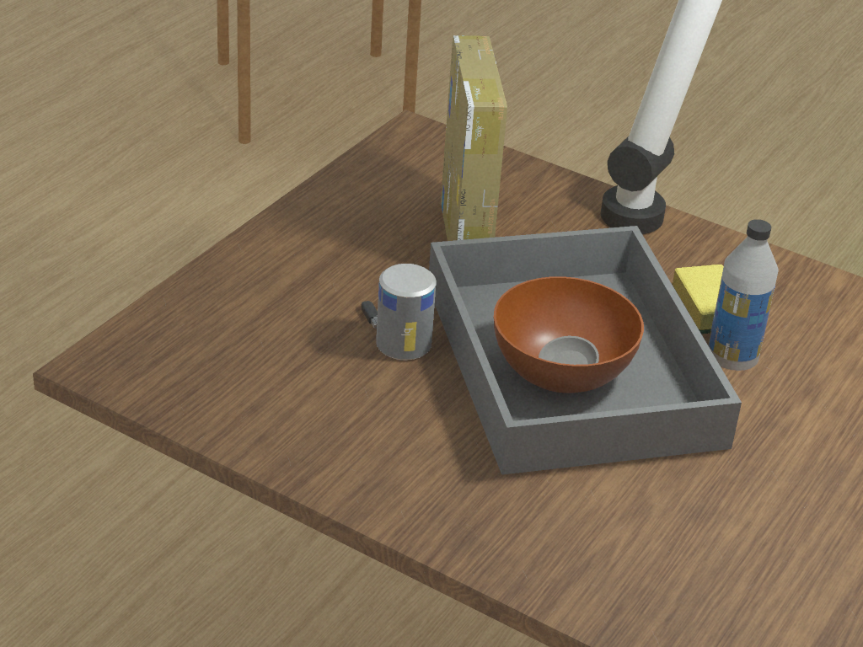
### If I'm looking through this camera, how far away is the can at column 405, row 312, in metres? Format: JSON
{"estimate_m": 2.17}

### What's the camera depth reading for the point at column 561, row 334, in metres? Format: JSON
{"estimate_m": 2.26}

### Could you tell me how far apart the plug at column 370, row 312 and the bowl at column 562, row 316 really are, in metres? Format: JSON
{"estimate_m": 0.26}

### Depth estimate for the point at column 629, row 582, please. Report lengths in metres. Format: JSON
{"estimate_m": 1.92}

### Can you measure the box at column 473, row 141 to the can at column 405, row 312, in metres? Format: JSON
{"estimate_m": 0.26}

